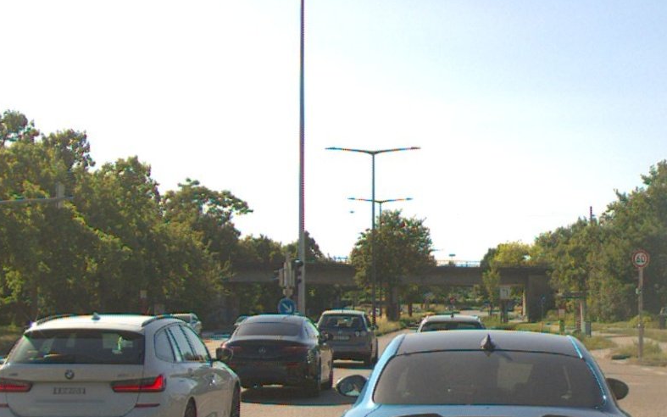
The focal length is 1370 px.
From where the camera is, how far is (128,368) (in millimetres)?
12338

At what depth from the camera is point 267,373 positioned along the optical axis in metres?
23.7

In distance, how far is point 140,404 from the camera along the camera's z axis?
12236 millimetres

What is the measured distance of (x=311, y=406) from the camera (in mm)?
22555

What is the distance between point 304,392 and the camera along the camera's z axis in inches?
977

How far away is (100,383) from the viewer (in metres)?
12.3

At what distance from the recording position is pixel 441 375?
698 cm

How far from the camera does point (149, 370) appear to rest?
41.1 feet

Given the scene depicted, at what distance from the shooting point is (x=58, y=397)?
12310 millimetres
